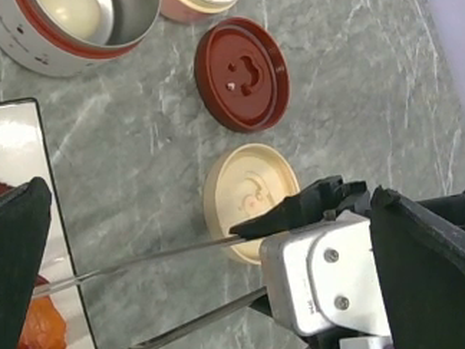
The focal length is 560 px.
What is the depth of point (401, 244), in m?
0.12
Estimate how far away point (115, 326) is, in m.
0.44
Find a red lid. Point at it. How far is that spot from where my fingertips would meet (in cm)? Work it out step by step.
Where the fingertips would meet: pixel (208, 198), depth ≈ 14.9 cm
Red lid: pixel (240, 66), depth ≈ 57.7 cm
Ahead = object depth - fingertip depth = 57.7 - 14.9 = 42.8 cm
Right of the fingertips ≈ 1.6 cm
Down from the fingertips ≈ -8.4 cm
Distance = √(ahead² + right² + down²) = √(42.8² + 1.6² + (-8.4)²) = 43.6 cm
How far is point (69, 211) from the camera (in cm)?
43.4
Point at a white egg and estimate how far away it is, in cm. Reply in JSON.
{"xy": [68, 5], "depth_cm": 40.0}
